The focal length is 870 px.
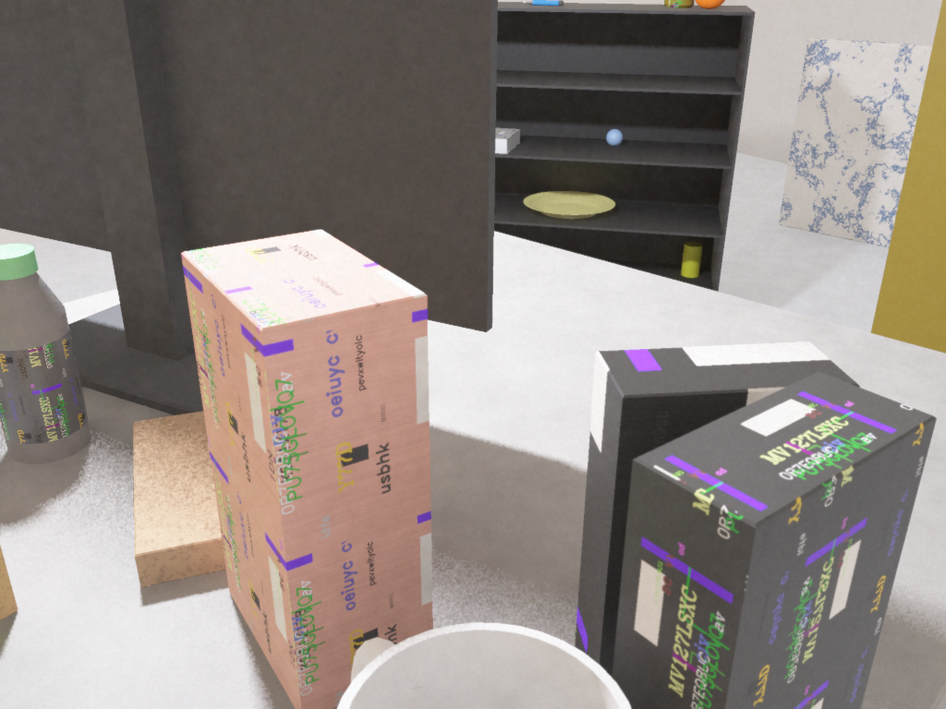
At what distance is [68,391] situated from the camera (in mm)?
552

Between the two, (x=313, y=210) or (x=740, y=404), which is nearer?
(x=740, y=404)

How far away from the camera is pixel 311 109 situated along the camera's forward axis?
21.96 inches

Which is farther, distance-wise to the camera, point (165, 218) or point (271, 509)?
point (165, 218)

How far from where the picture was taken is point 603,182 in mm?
2254

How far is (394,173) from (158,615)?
29.0 centimetres

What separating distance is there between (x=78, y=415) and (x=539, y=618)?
0.331 metres

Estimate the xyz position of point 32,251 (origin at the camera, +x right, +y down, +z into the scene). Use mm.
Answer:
(-265, -62, 523)

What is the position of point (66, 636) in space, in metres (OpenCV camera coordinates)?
(-0.195, 0.135, 0.416)

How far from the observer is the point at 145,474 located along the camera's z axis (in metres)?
0.506

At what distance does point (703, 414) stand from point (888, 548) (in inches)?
2.85

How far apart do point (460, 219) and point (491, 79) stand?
8.6cm

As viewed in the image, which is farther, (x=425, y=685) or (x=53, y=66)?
(x=53, y=66)

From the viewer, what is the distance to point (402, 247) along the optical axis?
22.23 inches

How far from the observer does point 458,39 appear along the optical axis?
492 millimetres

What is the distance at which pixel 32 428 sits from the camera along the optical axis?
0.545 meters

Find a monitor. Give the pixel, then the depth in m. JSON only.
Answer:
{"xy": [247, 152], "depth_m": 0.597}

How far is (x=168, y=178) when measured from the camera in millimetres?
627
